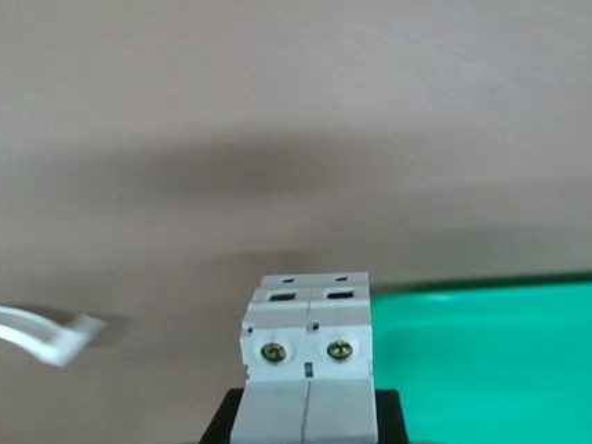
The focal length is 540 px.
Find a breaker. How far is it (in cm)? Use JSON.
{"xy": [305, 428], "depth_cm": 13.6}
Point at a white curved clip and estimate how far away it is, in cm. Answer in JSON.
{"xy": [50, 341], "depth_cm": 25.0}
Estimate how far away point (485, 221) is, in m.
0.253
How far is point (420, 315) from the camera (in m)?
0.257
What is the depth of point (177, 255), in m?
0.256
